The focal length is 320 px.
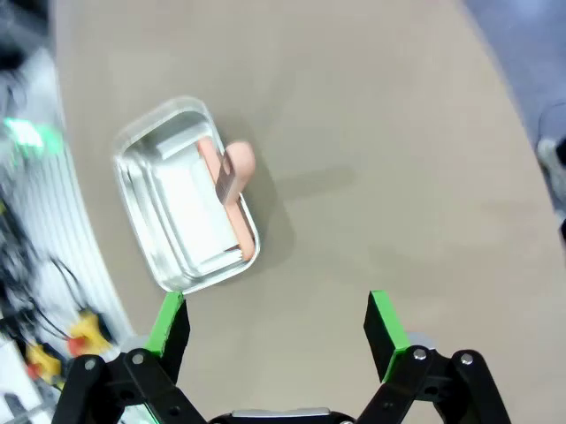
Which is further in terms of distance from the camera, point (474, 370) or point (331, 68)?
point (331, 68)

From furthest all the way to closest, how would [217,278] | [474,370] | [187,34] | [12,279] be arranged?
[12,279] → [187,34] → [217,278] → [474,370]

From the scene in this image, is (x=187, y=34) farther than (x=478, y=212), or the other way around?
(x=187, y=34)

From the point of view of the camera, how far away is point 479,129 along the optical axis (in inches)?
12.85

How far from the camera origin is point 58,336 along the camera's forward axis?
0.607m

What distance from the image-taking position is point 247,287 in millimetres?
376

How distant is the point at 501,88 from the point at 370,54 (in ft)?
0.584

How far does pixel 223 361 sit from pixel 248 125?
0.982 feet

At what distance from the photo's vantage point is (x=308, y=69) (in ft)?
1.173

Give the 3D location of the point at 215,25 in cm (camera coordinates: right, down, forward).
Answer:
(-9.3, -26.2, 37.4)

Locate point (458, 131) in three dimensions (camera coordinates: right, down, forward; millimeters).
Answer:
(207, -103, 332)

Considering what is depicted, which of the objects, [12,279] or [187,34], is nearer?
[187,34]

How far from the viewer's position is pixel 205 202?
38.2 cm

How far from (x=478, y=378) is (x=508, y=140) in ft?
1.173

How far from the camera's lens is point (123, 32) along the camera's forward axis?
15.62 inches

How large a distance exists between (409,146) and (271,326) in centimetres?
26.7

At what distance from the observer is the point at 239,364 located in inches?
14.92

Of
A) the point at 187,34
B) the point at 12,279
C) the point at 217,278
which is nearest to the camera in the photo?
the point at 217,278

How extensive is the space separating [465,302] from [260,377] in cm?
27.1

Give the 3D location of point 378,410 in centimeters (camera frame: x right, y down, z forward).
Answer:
(2.5, 5.1, 7.2)

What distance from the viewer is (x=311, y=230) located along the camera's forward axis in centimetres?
36.3

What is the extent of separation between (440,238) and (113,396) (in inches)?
13.74

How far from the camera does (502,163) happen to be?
1.057 feet
